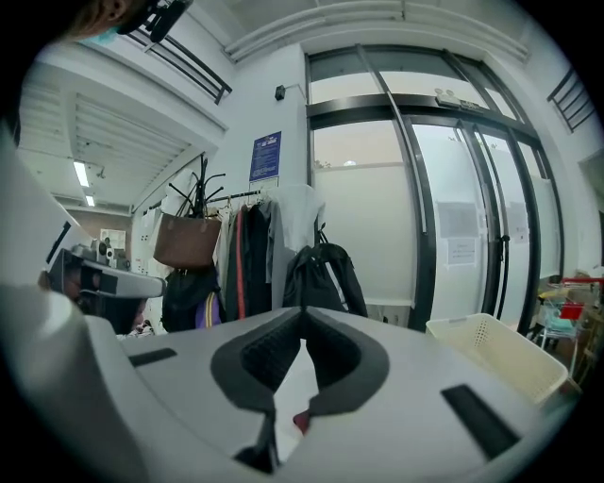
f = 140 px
- Find the real distance, not the image one, between the spot at pixel (x=424, y=189) and the spot at pixel (x=318, y=112).
- Best guess: 127.6 centimetres.
- What's the z-distance of the spot at pixel (x=427, y=208) from the camera?
- It's 89.4 centimetres away.
- What is the Euclidean distance between the spot at pixel (x=385, y=159) and the spot at pixel (x=279, y=271)?
- Approximately 130.3 centimetres.
